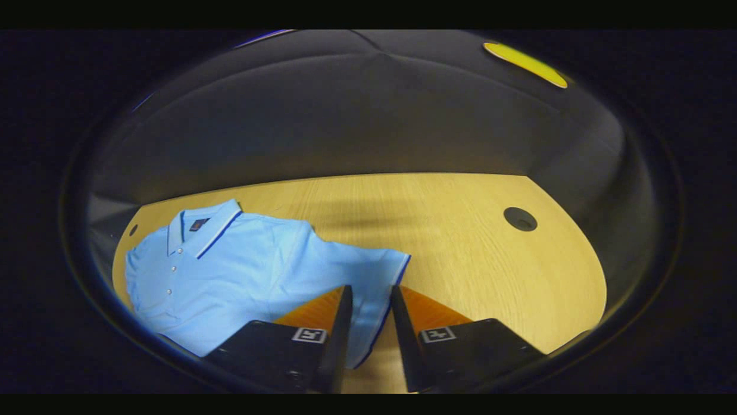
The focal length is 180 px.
Input: What's the distance between the table seen at (465, 232) and the shirt seen at (239, 262)? Reply in plain English.
Output: Just about 293 millimetres.
Input: Please report the distance between the lens and the shirt seen at (239, 262). Reply in plain English.
Output: Estimated at 171 millimetres.
Input: I need the actual distance from the point at (259, 150) to the point at (264, 293), not the on-screen one. Reply in plain English.
Output: About 262 millimetres, straight-line.
